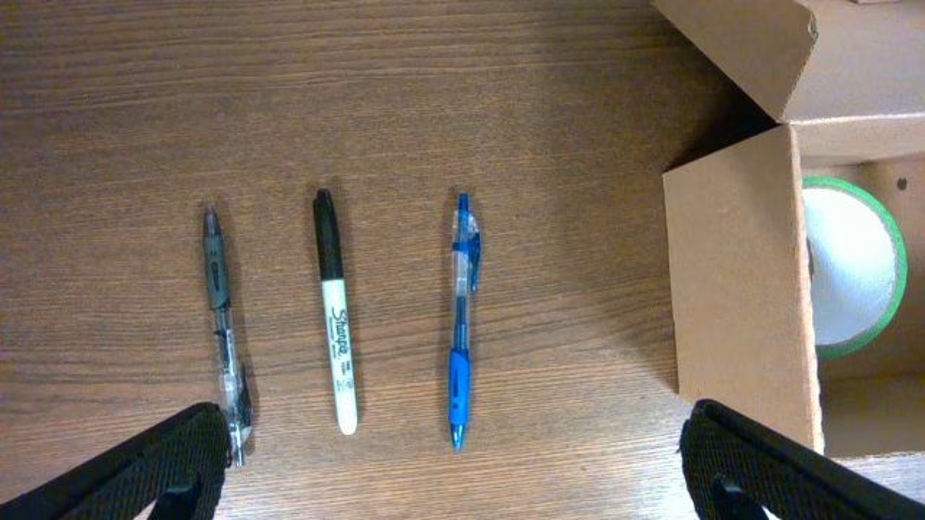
### To move the box located at (824, 57) away from the middle of the image, do I slide it right or left?
right

### For 'the gripper does not have the white marker located at (325, 218) on its ___ side' to be inaccurate in the camera view, which word goes in the blank, right or left?
left

### Rotating the picture 90 degrees counterclockwise, which would sit farther right, the blue pen located at (467, 240) or the grey pen located at (233, 382)?
the grey pen

### In image coordinates where y increases downward, which object has the smaller y value: the blue pen located at (467, 240) or the grey pen located at (233, 382)?
the blue pen

### Would pushing the grey pen located at (233, 382) toward the gripper mean moving it leftward in the camera's view?
no

